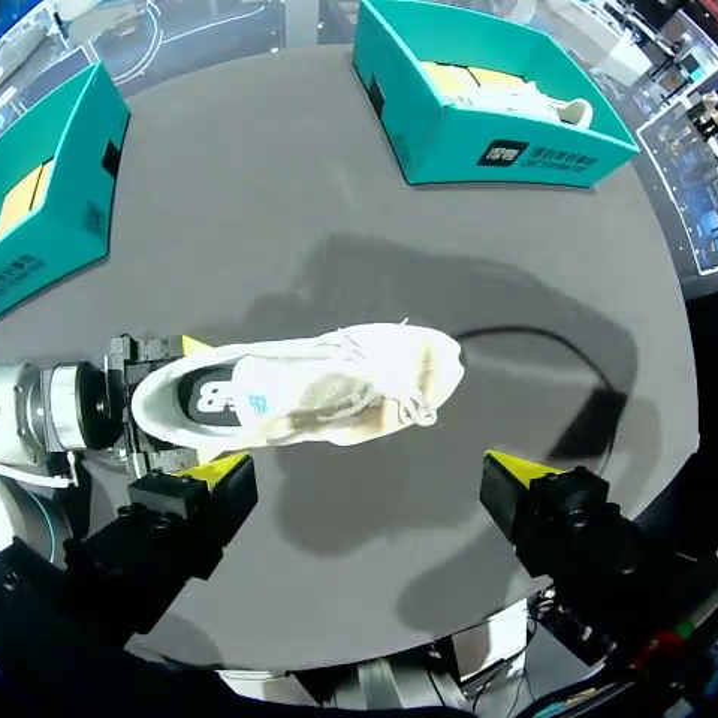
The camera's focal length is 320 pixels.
Prompt: Rotate the picture 90 degrees clockwise: which edge, bottom or top, is the dark insole now closer to?
Response: top

Prompt: Someone faces the lens and wants the dark insole. Starting from the white shoe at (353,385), which way should they reach, their right or left?
Response: right

